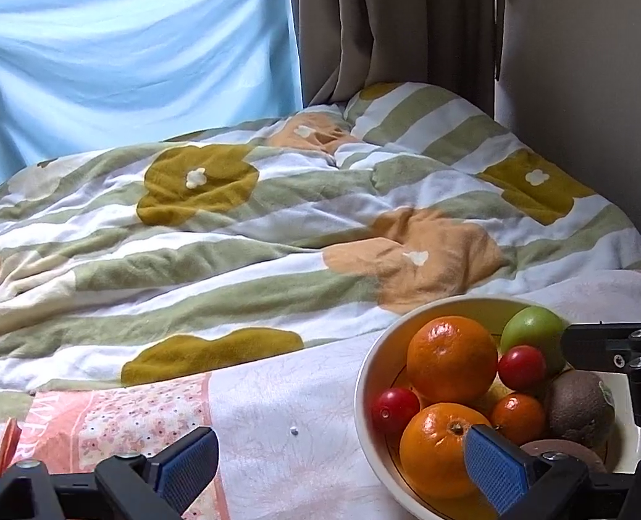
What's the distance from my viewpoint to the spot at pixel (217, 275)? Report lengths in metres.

About 0.729 metres from the camera.

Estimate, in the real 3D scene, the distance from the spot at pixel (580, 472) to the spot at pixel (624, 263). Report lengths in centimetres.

About 69.9 centimetres apart.

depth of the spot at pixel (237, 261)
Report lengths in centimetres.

Somewhere near 74.3 centimetres.

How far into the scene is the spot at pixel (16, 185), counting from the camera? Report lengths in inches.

Roughly 41.5 inches.

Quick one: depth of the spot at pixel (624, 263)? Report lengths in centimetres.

62.8 centimetres from the camera.

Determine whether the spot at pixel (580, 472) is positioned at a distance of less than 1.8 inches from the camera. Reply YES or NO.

NO

